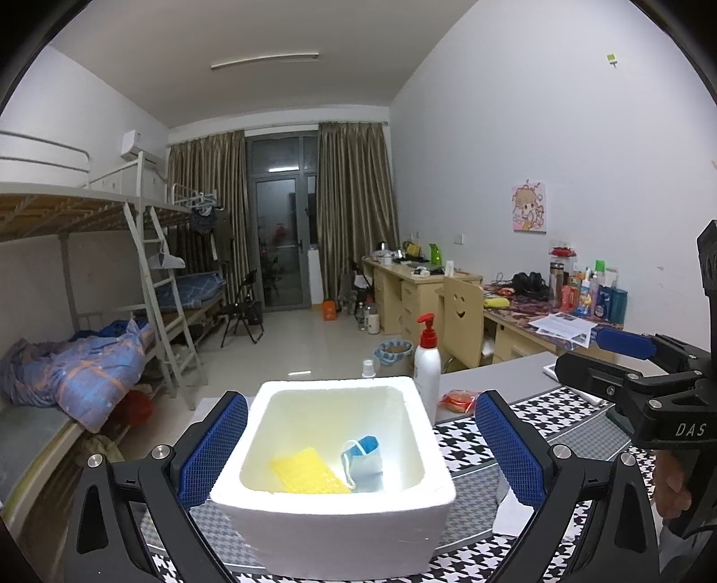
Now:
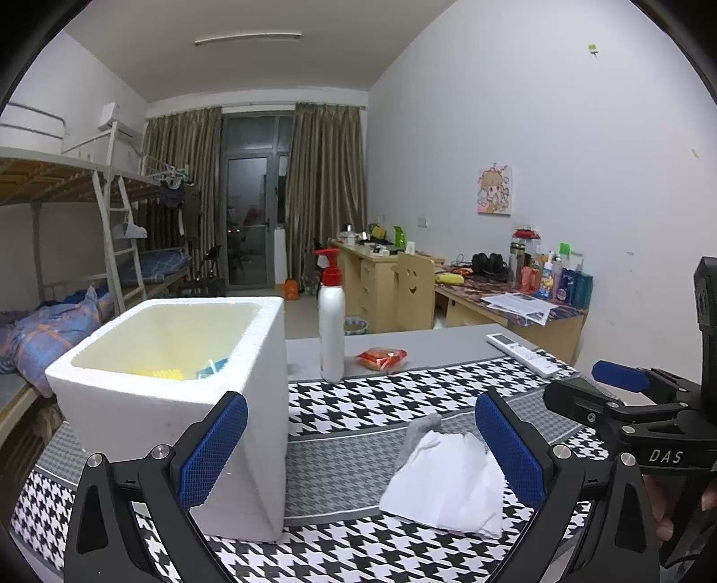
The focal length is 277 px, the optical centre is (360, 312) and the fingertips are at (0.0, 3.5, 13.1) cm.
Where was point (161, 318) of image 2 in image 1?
[289, 403]
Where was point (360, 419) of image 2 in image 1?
[458, 460]
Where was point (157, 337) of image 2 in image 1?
[288, 422]
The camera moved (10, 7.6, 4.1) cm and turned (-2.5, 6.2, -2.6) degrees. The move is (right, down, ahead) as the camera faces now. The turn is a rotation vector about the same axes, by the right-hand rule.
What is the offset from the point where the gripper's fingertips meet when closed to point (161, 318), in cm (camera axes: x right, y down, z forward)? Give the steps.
Match in image 1: (289, 403)
Lens distortion: too large to triangulate
Depth by eye ≈ 24.4 cm
Right of the camera ≈ -21.7 cm
Down from the camera ≈ 0.6 cm
Offset = (right, down, depth) - fingertips = (-21.7, 0.6, 24.4) - (0.0, 3.5, 13.1) = (-21.7, -2.9, 11.3) cm
Between the fingers? no
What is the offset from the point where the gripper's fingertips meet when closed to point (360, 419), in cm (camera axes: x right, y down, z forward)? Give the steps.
Match in image 1: (458, 460)
Lens distortion: too large to triangulate
Depth by eye ≈ 34.0 cm
Right of the camera ≈ -0.1 cm
Down from the camera ≈ 13.8 cm
Offset = (right, down, depth) - fingertips = (-0.1, 13.8, 34.0) - (0.0, 3.5, 13.1) = (-0.1, 10.3, 20.9) cm
Between the fingers? no
